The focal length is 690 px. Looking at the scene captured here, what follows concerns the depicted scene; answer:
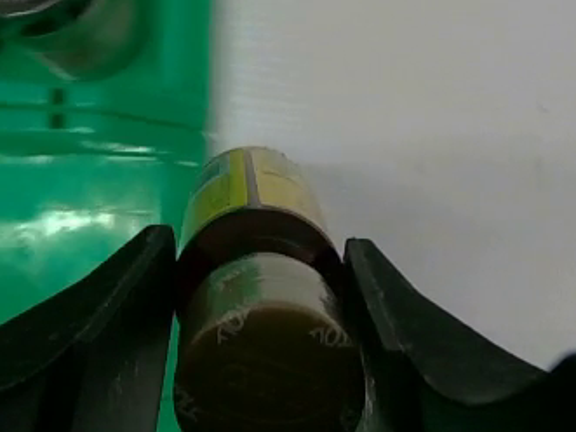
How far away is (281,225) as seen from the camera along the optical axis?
124 millimetres

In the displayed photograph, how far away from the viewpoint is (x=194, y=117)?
31.2 centimetres

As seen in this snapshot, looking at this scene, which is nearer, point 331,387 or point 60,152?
point 331,387

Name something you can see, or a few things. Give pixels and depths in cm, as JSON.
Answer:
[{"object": "amber bottle", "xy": [268, 347], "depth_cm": 9.6}]

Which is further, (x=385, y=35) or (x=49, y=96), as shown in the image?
(x=385, y=35)

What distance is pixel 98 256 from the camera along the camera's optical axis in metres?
0.348

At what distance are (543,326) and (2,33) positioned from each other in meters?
0.291

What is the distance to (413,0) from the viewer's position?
1.166 ft

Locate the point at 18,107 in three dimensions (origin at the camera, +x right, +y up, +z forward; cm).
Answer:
(-10.8, 4.4, 26.9)

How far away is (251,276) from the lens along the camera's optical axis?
10.4cm

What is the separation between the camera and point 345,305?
100 millimetres

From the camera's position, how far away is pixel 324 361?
0.080 metres

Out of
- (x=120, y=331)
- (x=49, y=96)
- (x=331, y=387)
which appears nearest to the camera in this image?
(x=331, y=387)

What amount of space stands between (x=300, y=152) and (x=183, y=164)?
0.225 ft

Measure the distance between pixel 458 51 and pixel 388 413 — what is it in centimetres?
33.9

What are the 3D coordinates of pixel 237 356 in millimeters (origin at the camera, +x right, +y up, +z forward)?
(-7, -19, 96)

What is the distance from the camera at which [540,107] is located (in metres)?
0.358
